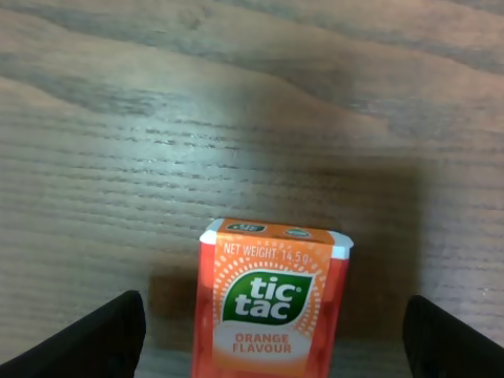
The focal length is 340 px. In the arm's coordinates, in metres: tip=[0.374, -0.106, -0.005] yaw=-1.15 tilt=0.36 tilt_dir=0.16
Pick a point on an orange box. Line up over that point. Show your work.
Orange box: at (273, 305)
Going straight down, the gripper lands at: (267, 315)
Gap right in the picture ~ 0.001 m
Gap up in the picture ~ 0.007 m
Picture right, in the arm's axes = (cos(yaw), sin(yaw)) = (cos(-1.15), sin(-1.15)) = (0.408, -0.913)
Picture up, in the arm's axes = (-sin(yaw), cos(yaw)) = (0.913, 0.408)
Move = gap right * picture right + gap up * picture up = 0.001 * (0.408, -0.913) + 0.007 * (0.913, 0.408) = (0.007, 0.002) m
Target = tip + move = (0.374, -0.106) + (0.007, 0.002) = (0.381, -0.104) m
Distance to move = sqrt(0.007**2 + 0.002**2) = 0.007 m
Lined up to begin with (within 0.02 m)? 0.007 < 0.02, so yes
